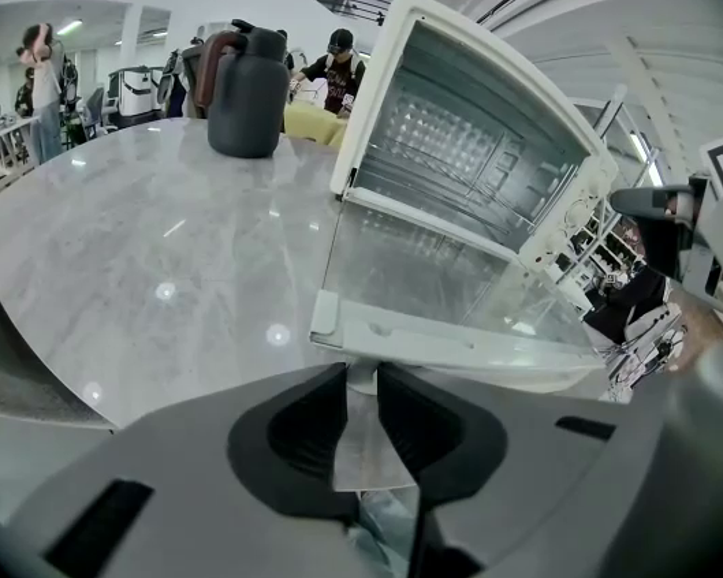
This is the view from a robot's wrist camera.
Is the surface at <403, 246> less than 10 cm away from where the picture was taken?
1: No
2: Yes

1

Taking depth into account, what's the distance between the surface at <403, 246> and the surface at <309, 108>?
1: 647.1 cm
2: 167.2 cm
3: 329.0 cm

2

distance camera the surface at <477, 237>
1: 30.4 cm
2: 11.0 cm
3: 21.7 cm
4: 15.5 cm

1

What's the camera depth reading for the surface at <309, 108>?
1: 119.6 cm
2: 60.0 cm
3: 30.1 cm
4: 15.1 cm

1

Give me the range from the camera to the surface at <176, 290>.
1: 22.3 cm
2: 11.8 cm
3: 80.2 cm
4: 42.3 cm

2

